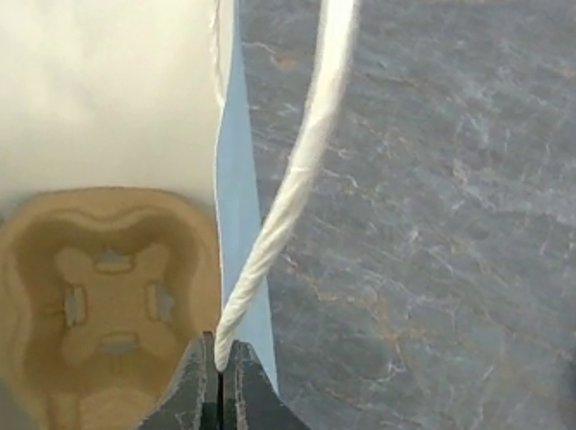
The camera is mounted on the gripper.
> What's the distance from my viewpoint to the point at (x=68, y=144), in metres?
0.26 m.
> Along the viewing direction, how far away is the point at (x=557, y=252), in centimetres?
47 cm.
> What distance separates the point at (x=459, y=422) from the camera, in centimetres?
39 cm.
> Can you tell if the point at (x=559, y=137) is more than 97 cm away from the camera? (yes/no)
No.
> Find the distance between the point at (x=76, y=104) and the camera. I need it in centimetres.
25 cm.
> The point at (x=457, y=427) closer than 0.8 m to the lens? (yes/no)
Yes.
